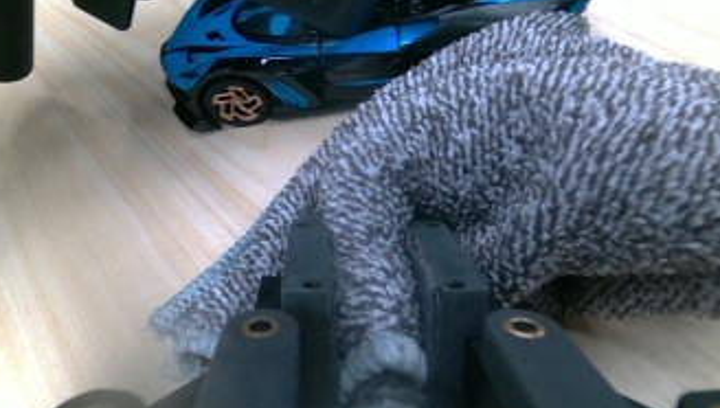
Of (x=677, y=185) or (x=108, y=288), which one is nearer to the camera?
(x=677, y=185)

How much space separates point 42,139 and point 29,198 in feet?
0.096

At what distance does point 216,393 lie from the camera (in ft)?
0.177

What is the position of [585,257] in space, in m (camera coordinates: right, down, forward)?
(0.037, 0.009, 0.082)

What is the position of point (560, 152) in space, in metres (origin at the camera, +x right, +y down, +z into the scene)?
(0.033, -0.008, 0.082)

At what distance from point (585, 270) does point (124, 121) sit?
0.547ft

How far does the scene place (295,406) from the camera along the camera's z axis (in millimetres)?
53

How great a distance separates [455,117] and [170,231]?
101 millimetres

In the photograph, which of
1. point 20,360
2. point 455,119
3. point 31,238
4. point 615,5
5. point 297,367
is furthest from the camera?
point 615,5

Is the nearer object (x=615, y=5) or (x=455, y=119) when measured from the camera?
(x=455, y=119)

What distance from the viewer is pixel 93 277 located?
14.3cm

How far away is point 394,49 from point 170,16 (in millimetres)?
123

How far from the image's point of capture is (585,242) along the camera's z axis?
0.080 meters

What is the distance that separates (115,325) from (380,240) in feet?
0.301

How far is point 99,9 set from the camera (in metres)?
0.135

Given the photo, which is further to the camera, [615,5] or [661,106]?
[615,5]

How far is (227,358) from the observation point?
6.0 centimetres

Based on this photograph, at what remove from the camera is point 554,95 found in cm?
8.4

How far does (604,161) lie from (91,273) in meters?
0.143

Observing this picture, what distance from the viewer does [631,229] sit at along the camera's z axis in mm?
77

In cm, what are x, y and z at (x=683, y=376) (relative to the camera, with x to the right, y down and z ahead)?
(7.3, 3.9, 11.1)

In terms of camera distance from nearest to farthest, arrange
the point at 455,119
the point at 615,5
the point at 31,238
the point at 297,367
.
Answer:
the point at 297,367, the point at 455,119, the point at 31,238, the point at 615,5

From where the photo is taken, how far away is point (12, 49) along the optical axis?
0.535 ft
